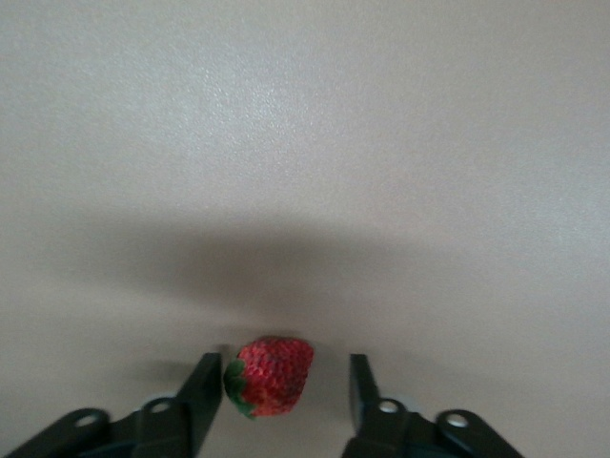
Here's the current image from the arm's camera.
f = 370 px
Compare point (390, 383) with point (60, 99): which one is closer to the camera?
Point (60, 99), by the look of it.
In this image, is point (293, 327) over 2.7 inches away from the camera? (Y/N)
Y.
Estimate depth: point (386, 108). I need it in inches. Roughly is fine.
6 inches.
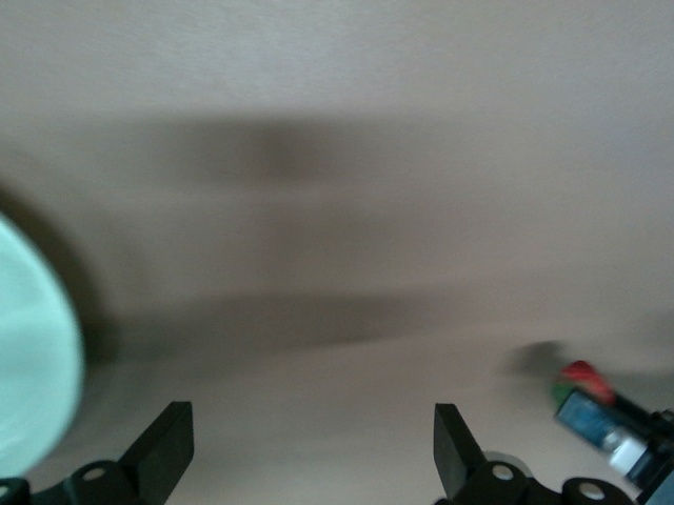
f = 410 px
Compare point (40, 317) with point (376, 464): which one is closer to the camera?
Point (40, 317), by the look of it.
In this image, is point (563, 478) over 6 inches away from the camera? (Y/N)
Y.
Estimate depth: point (536, 84). I need it in inches. Roughly is fine.
8 inches.
